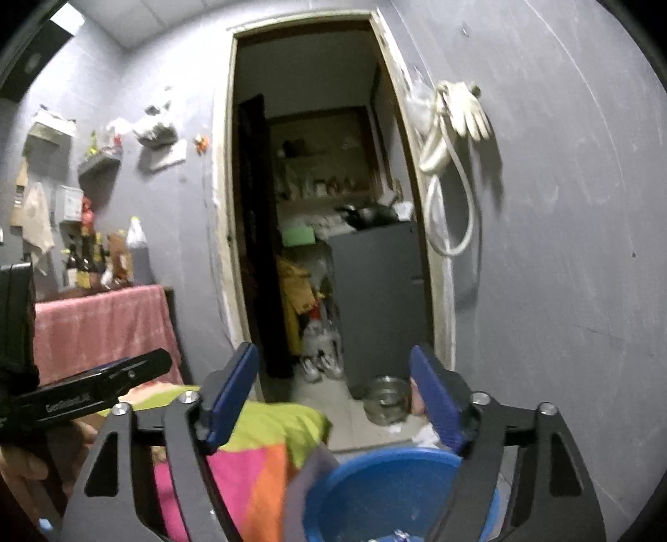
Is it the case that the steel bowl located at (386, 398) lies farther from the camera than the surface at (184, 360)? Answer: yes
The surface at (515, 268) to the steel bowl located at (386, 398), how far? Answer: roughly 77.9 cm
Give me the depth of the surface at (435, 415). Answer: roughly 8.9 cm
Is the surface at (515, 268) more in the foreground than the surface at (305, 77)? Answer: yes
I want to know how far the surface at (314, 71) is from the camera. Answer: roughly 139.5 cm
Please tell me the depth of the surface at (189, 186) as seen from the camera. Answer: roughly 79.2 cm
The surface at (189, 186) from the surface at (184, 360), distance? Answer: roughly 65.0 cm
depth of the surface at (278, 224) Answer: roughly 204.3 cm
